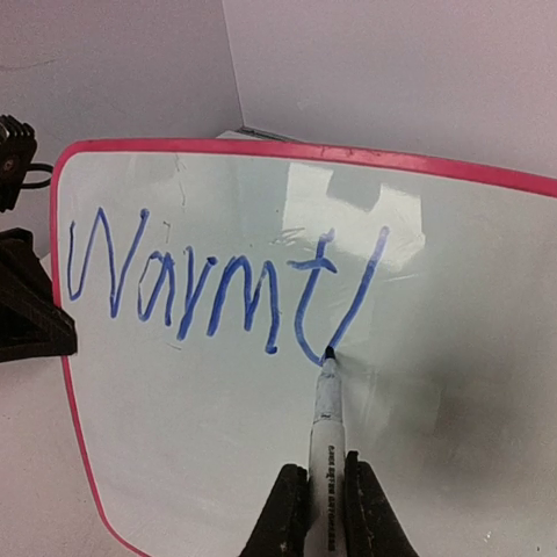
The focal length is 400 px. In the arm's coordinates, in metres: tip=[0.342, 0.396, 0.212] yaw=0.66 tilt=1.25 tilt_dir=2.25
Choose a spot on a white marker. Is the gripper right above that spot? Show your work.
White marker: at (325, 539)
Where the gripper would land: (331, 479)
Gap right in the picture: about -0.001 m
Gap up in the picture: about -0.019 m
Picture right, in the arm's axes = (cos(yaw), sin(yaw)) = (cos(0.66), sin(0.66)) = (0.790, 0.613)
Picture up, in the arm's axes = (-sin(yaw), cos(yaw)) = (-0.613, 0.790)
Move = gap right * picture right + gap up * picture up = -0.001 * (0.790, 0.613) + (-0.019) * (-0.613, 0.790) = (0.011, -0.016) m
New position = tip + move = (0.342, 0.396) + (0.011, -0.016) = (0.353, 0.380) m
Distance to move = sqrt(0.011^2 + (-0.016)^2) = 0.019 m
Lined up (within 0.02 m)? 0.019 < 0.02, so yes
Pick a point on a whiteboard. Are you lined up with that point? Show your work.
Whiteboard: at (511, 316)
Where the gripper would land: (331, 479)
Gap right in the picture: about 0.059 m
Gap up in the picture: about 0.045 m
Picture right, in the arm's axes = (cos(yaw), sin(yaw)) = (cos(0.66), sin(0.66)) = (0.790, 0.613)
Picture up, in the arm's axes = (-sin(yaw), cos(yaw)) = (-0.613, 0.790)
Move = gap right * picture right + gap up * picture up = 0.059 * (0.790, 0.613) + 0.045 * (-0.613, 0.790) = (0.019, 0.072) m
New position = tip + move = (0.342, 0.396) + (0.019, 0.072) = (0.361, 0.468) m
Distance to move = sqrt(0.019^2 + 0.072^2) = 0.074 m
Lined up (within 0.02 m)? 0.074 >= 0.02, so no
